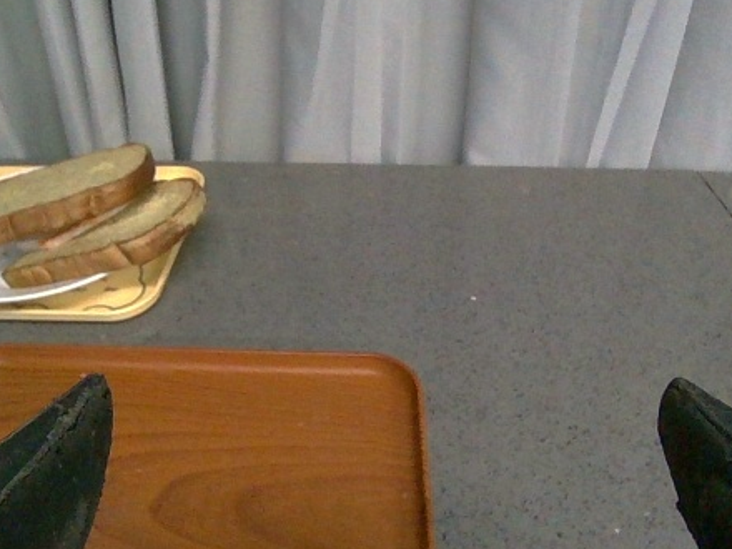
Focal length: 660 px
**what is distance of pixel (283, 72) to the camera
A rough figure will do. Tell me briefly.**
Close to 64cm.

**Which object lies further away from the lens, pixel (276, 415) or pixel (70, 113)? Tell me briefly.**
Pixel (70, 113), by depth.

**Distance to pixel (222, 90) exceeds distance to pixel (87, 511) by how much? A rough figure will do. Tell me briefly.**
Around 56cm, I think.

